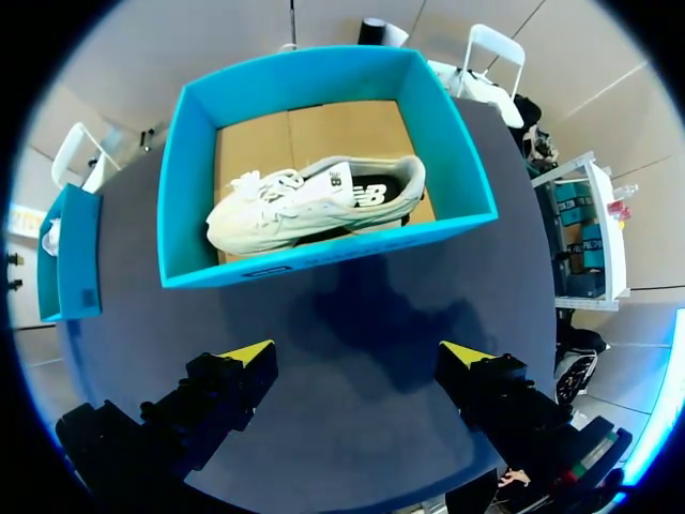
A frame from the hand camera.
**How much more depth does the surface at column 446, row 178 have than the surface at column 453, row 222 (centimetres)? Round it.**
8

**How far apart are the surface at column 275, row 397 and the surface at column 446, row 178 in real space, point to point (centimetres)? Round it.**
43

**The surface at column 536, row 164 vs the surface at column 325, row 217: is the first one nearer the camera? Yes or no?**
No

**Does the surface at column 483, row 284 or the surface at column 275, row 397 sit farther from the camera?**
surface at column 483, row 284

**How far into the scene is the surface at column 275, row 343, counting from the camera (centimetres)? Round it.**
31

